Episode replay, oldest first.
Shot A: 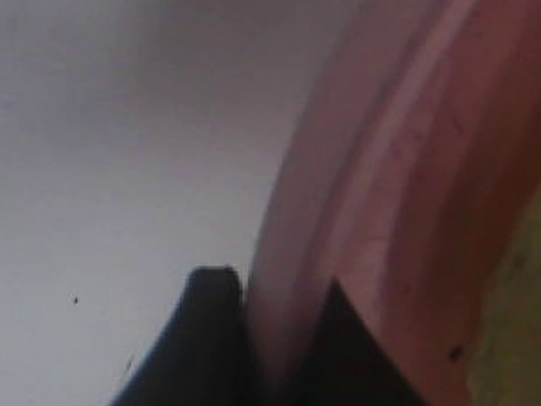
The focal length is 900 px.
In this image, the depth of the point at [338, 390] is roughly 0.088 m.
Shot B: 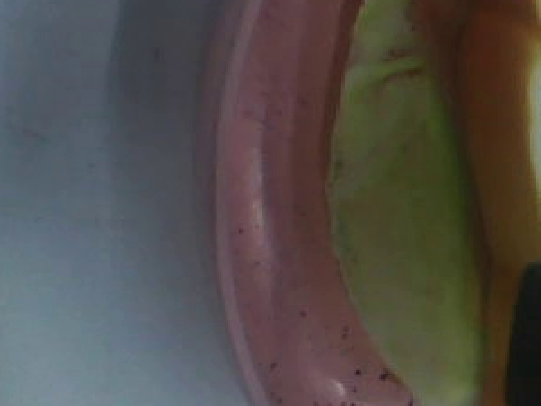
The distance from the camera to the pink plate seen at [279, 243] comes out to 0.209 m.
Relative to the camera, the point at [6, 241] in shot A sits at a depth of 0.210 m.
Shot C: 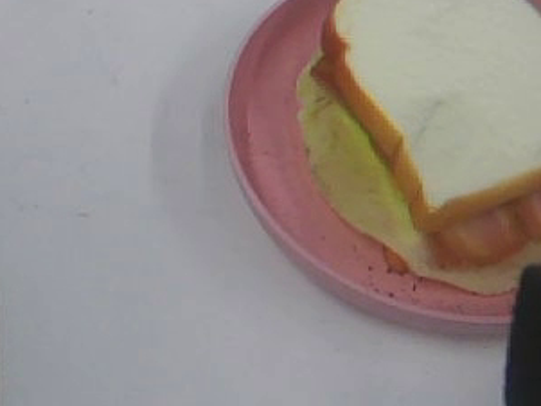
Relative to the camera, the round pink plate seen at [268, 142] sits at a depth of 0.435 m.
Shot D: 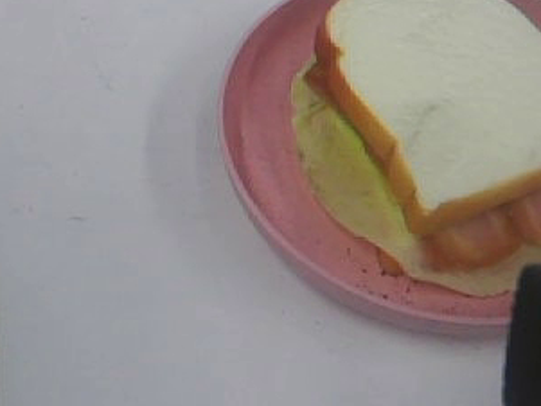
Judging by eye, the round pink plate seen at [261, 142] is 0.438 m from the camera.
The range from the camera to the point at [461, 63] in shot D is 0.410 m.
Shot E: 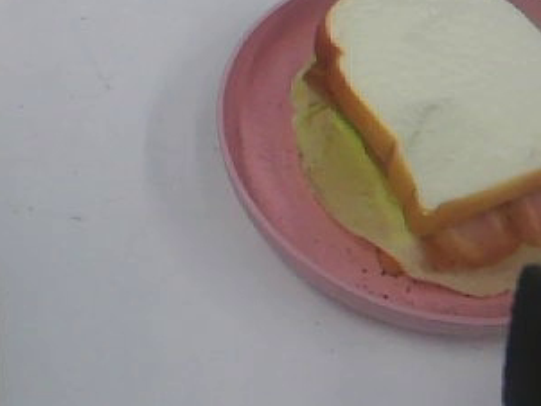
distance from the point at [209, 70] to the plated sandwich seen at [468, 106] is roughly 0.144 m
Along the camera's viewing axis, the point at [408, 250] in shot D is 0.389 m out.
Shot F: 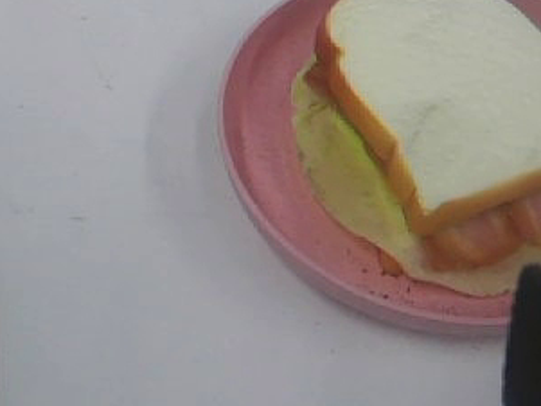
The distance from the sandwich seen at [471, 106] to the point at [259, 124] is 0.104 m.
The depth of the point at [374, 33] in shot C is 0.414 m.
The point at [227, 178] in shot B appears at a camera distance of 0.199 m.
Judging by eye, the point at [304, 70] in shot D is 0.444 m from the camera.
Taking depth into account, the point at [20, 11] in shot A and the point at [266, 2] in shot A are 0.055 m apart.
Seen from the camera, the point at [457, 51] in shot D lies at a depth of 0.415 m.
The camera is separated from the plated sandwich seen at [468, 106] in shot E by 0.395 m.
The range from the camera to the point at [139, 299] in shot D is 0.398 m.
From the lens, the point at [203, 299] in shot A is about 0.106 m away.
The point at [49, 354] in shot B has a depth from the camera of 0.199 m.
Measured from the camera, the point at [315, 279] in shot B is 0.216 m away.
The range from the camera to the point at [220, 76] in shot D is 0.469 m.
